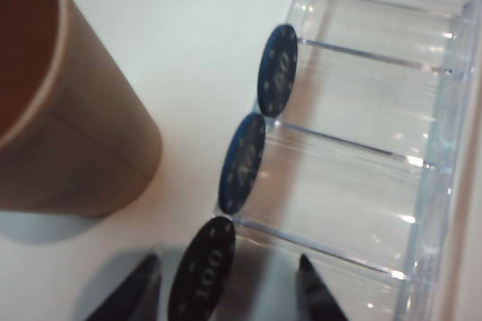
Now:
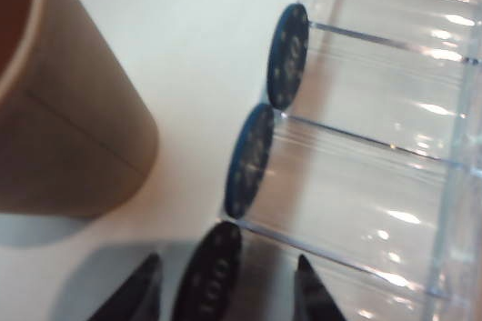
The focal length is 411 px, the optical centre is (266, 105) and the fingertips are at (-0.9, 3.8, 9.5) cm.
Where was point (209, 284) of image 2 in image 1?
[204, 271]
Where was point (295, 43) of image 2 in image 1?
[284, 58]
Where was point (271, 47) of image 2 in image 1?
[261, 64]
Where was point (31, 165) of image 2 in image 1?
[50, 171]
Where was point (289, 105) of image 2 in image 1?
[280, 113]
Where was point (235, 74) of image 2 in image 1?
[231, 85]
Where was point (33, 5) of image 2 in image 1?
[58, 43]
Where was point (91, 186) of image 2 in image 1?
[100, 188]
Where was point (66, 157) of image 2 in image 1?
[80, 164]
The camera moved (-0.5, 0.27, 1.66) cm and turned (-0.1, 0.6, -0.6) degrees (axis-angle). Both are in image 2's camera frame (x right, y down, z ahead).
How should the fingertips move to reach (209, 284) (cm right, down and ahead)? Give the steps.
Match in image 1: (204, 271)
Lens distortion: small
Without the rotation = (204, 271) rotated by (0.1, -0.6, 0.6) degrees = (198, 270)
Disparity in y = 270 - 284 = -14 px
Pixels from centre = 270 - 105 = 165 px
Depth = (focal length * move down - pixels from centre * move ahead) / disparity = (411 * 0.27 - 165 * 1.66) / (-14) = (110.97 - 273.9) / (-14) = -162.93 / (-14) = 11.6 cm
Right of the camera = (x - centre x) * depth / focal length = (209 - 266) * 11.6 / 411 = -1.6 cm
Down from the camera = (y - centre y) * depth / focal length = (284 - 105) * 11.6 / 411 = 5.1 cm
From the fingertips = (right, down, depth) - fingertips = (-1.6, 5.1, 11.6) - (-0.9, 3.8, 9.5) = (-0.7, 1.3, 2.1) cm
Would closing now pinch that exact spot? no
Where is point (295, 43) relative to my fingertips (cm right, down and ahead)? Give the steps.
Match in image 1: (284, 58)
Lens distortion: small
Without the rotation = (284, 58) rotated by (0.1, -0.6, 0.6) degrees = (280, 57)
Disparity in x = 280 - 295 = -15 px
Pixels from centre = 280 - 266 = 14 px
Depth = (focal length * move right - pixels from centre * move ahead) / disparity = (411 * (-0.5) - 14 * 1.66) / (-15) = (-205.5 - 23.24) / (-15) = -228.74 / (-15) = 15.2 cm
Right of the camera = (x - centre x) * depth / focal length = (295 - 266) * 15.2 / 411 = 1.1 cm
Down from the camera = (y - centre y) * depth / focal length = (43 - 105) * 15.2 / 411 = -2.3 cm
From the fingertips = (right, down, depth) - fingertips = (1.1, -2.3, 15.2) - (-0.9, 3.8, 9.5) = (2.0, -6.1, 5.7) cm
Would closing now pinch that exact spot? no
